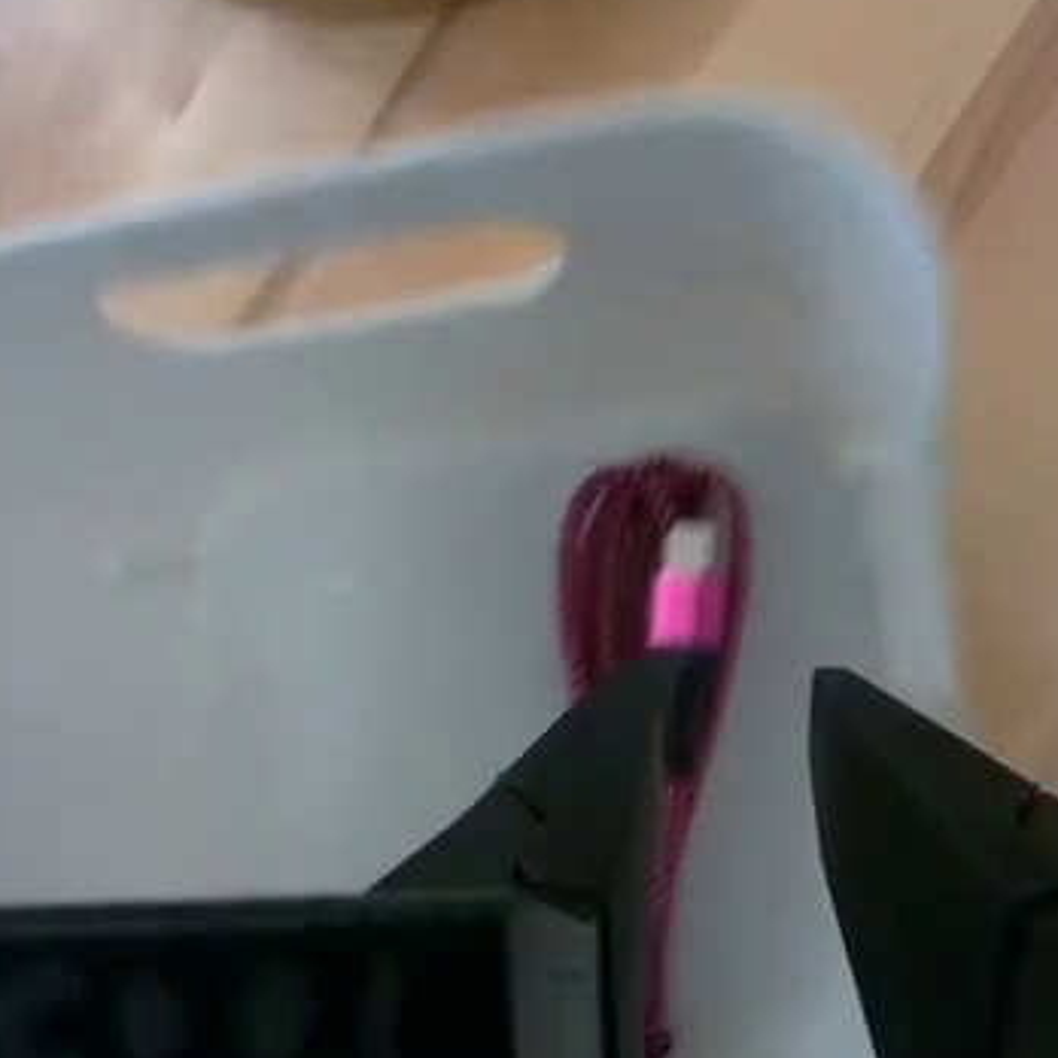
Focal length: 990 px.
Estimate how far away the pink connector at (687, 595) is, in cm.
15.5
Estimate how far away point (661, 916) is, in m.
0.158
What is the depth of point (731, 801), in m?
0.160
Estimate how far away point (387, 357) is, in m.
0.171
